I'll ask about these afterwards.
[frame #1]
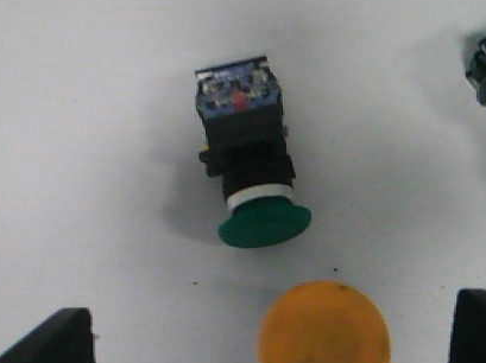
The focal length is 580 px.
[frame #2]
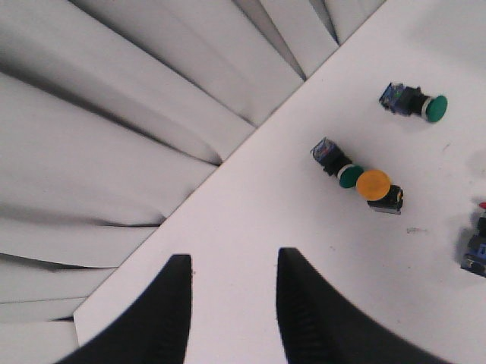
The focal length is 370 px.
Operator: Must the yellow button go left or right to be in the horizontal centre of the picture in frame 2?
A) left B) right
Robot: A
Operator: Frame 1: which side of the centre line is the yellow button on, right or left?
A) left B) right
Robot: B
